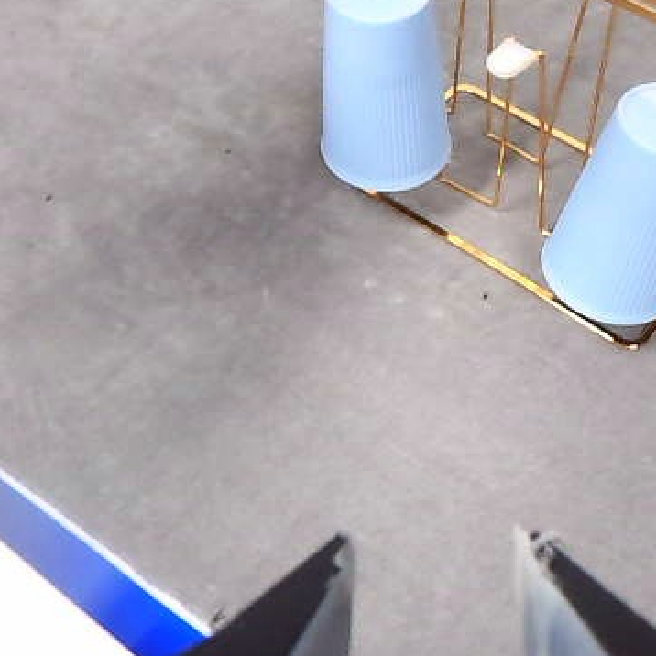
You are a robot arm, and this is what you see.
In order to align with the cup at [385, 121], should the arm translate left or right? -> Looks like left.
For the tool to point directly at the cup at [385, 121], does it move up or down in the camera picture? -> Up in the wrist-cam view.
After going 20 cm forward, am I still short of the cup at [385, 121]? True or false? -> True.
